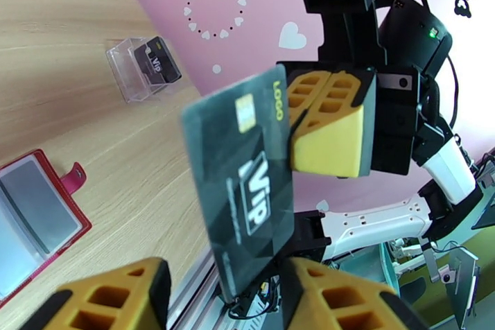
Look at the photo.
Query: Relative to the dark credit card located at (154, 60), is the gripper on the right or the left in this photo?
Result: right
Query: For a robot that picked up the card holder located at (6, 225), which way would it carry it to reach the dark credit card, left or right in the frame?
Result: right
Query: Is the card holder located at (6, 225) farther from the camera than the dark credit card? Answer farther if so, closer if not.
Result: closer
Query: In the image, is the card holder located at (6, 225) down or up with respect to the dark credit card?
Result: down
